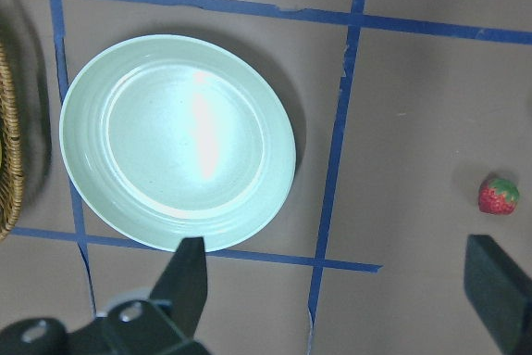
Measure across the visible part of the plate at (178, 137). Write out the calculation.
True span ≈ 19.4 cm
Opposite edges: (60, 143), (293, 143)
Span in pixels = 293 - 60 = 233 px
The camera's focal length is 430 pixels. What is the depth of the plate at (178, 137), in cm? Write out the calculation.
Depth = focal length × true span / span in pixels = 430 × 19.4 / 233 = 35.8 cm
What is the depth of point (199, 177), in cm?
39.0
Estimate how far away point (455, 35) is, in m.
0.342
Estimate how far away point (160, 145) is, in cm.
37.9
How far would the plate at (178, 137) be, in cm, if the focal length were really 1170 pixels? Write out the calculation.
Depth = focal length × true span / span in pixels = 1170 × 19.4 / 233 = 97.4 cm
